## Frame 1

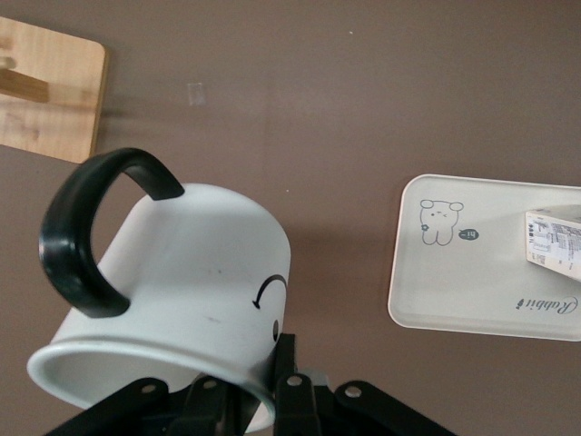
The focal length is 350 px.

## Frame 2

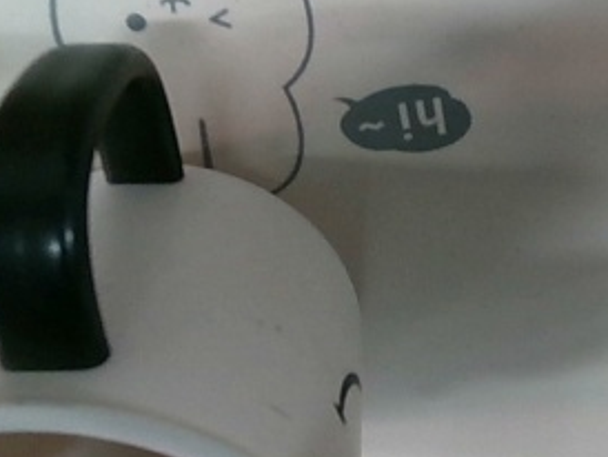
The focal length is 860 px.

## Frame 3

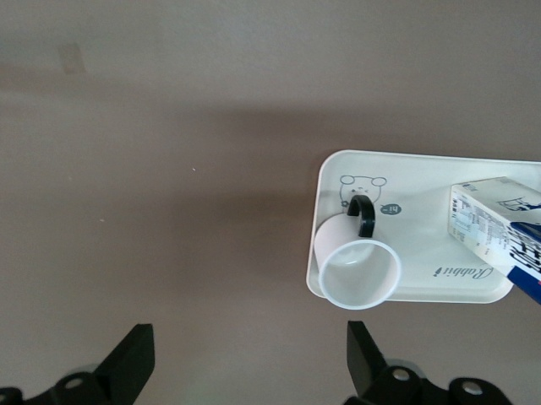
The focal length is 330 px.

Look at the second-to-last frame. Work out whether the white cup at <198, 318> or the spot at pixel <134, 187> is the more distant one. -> the spot at pixel <134, 187>
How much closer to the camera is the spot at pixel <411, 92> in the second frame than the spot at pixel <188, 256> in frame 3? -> 27.1 centimeters
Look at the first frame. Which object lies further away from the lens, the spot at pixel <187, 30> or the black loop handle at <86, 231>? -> the spot at pixel <187, 30>
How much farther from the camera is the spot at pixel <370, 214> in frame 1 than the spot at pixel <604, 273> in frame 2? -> 28.3 centimeters
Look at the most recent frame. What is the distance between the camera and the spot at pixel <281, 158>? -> 40.4 centimeters
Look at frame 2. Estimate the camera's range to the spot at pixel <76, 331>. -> 12.5 centimeters
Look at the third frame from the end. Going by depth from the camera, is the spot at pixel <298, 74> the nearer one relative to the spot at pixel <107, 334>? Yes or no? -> no
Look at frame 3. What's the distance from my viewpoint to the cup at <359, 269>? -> 45.6 centimeters
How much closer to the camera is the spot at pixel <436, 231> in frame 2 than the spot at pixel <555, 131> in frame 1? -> 26.4 centimeters
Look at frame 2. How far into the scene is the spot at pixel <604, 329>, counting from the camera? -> 21.2 centimeters
